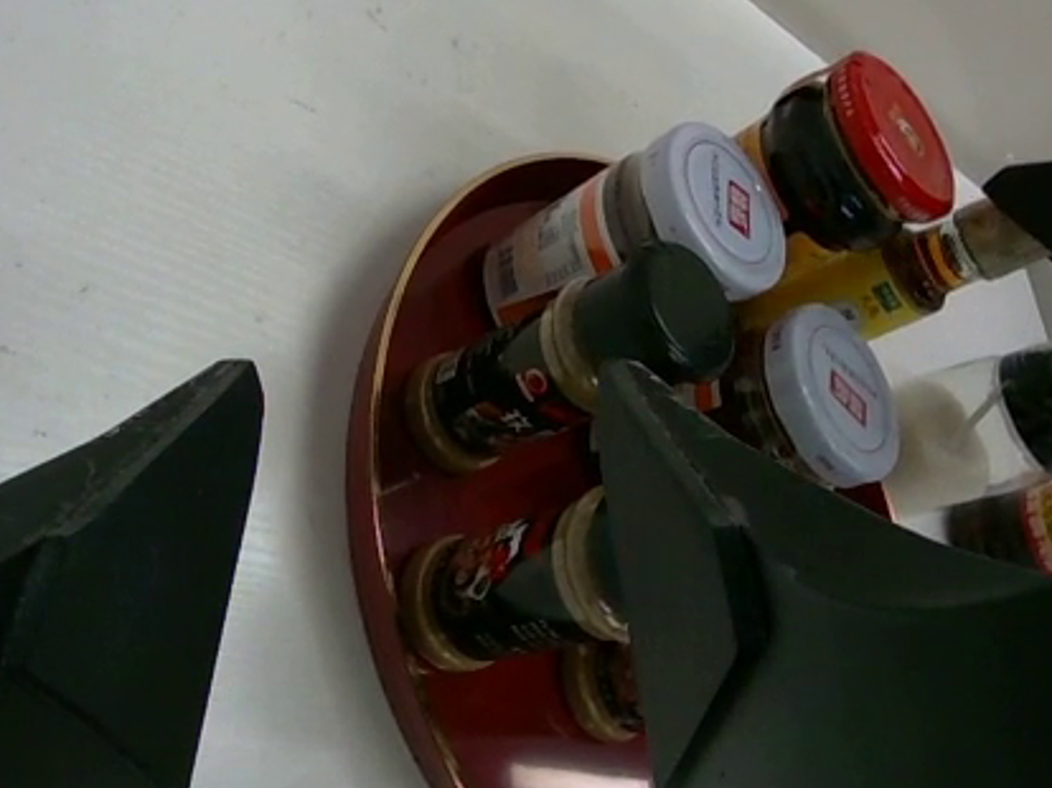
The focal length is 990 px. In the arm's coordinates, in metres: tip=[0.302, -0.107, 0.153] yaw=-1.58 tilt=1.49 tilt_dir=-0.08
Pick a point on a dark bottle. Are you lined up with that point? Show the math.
Dark bottle: at (522, 385)
Where the gripper would land, going straight down: (62, 584)
Error right in the image ≈ 0.099 m
Error up in the image ≈ 0.063 m
Image right, in the arm's axes = (cos(yaw), sin(yaw)) = (cos(-1.58), sin(-1.58)) = (-0.009, -1.000)
Image up, in the arm's axes = (-sin(yaw), cos(yaw)) = (1.000, -0.009)
Move = error right × image right + error up × image up = 0.099 × (-0.009, -1.000) + 0.063 × (1.000, -0.009) = (0.062, -0.100) m
Goal = tip + move = (0.302, -0.107) + (0.062, -0.100) = (0.364, -0.207) m
Distance to move = √(0.062² + (-0.100)²) = 0.118 m
Lined up (within 0.02 m)? 0.118 ≥ 0.02, so no
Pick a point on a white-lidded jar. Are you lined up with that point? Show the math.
White-lidded jar: at (692, 194)
Where the gripper would land, going straight down: (62, 584)
Error right in the image ≈ 0.132 m
Error up in the image ≈ 0.122 m
Image right, in the arm's axes = (cos(yaw), sin(yaw)) = (cos(-1.58), sin(-1.58)) = (-0.009, -1.000)
Image up, in the arm's axes = (-sin(yaw), cos(yaw)) = (1.000, -0.009)
Move = error right × image right + error up × image up = 0.132 × (-0.009, -1.000) + 0.122 × (1.000, -0.009) = (0.121, -0.133) m
Goal = tip + move = (0.302, -0.107) + (0.121, -0.133) = (0.423, -0.240) m
Distance to move = √(0.121² + (-0.133)²) = 0.180 m
Lined up (within 0.02 m)? 0.180 ≥ 0.02, so no
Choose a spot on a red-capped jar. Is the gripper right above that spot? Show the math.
Red-capped jar: at (849, 151)
Where the gripper would land, going straight down: (62, 584)
Error right in the image ≈ 0.180 m
Error up in the image ≈ 0.146 m
Image right, in the arm's axes = (cos(yaw), sin(yaw)) = (cos(-1.58), sin(-1.58)) = (-0.009, -1.000)
Image up, in the arm's axes = (-sin(yaw), cos(yaw)) = (1.000, -0.009)
Move = error right × image right + error up × image up = 0.180 × (-0.009, -1.000) + 0.146 × (1.000, -0.009) = (0.144, -0.181) m
Goal = tip + move = (0.302, -0.107) + (0.144, -0.181) = (0.446, -0.288) m
Distance to move = √(0.144² + (-0.181)²) = 0.231 m
Lined up (within 0.02 m)? 0.231 ≥ 0.02, so no
